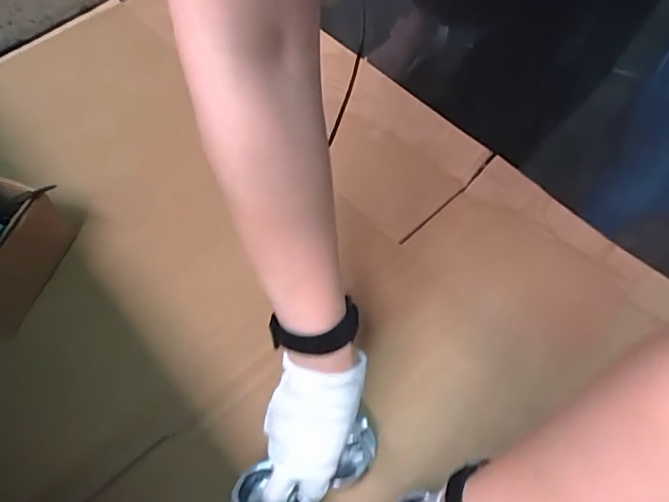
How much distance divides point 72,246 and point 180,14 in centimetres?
48.2

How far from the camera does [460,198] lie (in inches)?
25.57

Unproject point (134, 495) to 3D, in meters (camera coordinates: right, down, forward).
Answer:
(-0.198, 0.241, 0.466)

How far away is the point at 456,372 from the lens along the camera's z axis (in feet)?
1.755

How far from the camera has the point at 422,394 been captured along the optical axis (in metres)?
0.525

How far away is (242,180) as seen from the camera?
0.260m

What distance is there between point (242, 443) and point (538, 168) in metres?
0.642

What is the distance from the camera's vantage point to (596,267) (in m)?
0.582

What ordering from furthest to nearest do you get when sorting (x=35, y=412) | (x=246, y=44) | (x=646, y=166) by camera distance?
(x=646, y=166) > (x=35, y=412) > (x=246, y=44)

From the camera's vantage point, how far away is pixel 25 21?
2.567 feet

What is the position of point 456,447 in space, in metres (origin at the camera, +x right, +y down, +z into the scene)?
(0.122, 0.197, 0.490)

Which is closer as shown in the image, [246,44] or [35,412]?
[246,44]

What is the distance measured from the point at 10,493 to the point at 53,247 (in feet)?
0.880

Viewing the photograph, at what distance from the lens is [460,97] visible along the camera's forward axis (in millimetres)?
754

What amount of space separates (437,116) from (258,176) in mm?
475

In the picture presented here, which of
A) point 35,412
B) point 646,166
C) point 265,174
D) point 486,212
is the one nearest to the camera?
point 265,174

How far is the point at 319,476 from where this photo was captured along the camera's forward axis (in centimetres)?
39.2

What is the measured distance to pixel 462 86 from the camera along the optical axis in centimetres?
75.0

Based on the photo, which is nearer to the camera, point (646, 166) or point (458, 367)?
point (458, 367)

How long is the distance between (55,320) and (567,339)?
23.30 inches

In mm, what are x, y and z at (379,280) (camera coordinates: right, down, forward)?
(53, 36, 591)

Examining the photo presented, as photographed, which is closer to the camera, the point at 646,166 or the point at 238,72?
the point at 238,72

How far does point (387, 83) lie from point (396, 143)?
0.082 m
